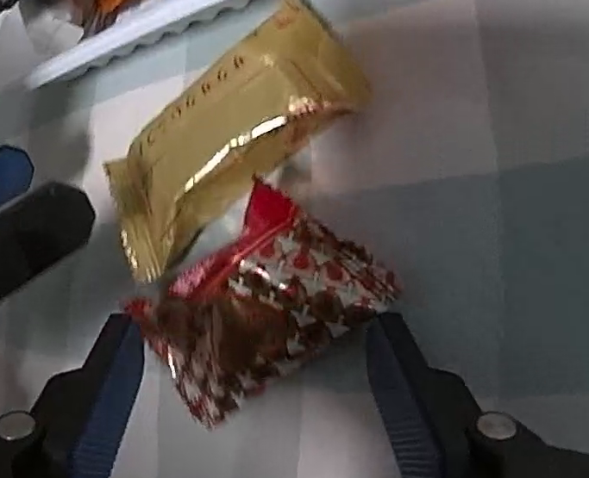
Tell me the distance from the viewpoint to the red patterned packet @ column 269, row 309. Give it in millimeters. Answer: 127 mm from the camera.
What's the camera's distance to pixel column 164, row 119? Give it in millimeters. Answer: 157 mm.
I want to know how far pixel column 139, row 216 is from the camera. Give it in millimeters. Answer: I'd say 162 mm.
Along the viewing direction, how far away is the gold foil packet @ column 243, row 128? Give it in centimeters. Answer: The depth is 14.3 cm.
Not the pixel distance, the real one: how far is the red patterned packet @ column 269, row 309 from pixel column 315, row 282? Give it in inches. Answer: Best guess: 0.5 in.
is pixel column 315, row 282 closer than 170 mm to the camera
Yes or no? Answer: Yes.
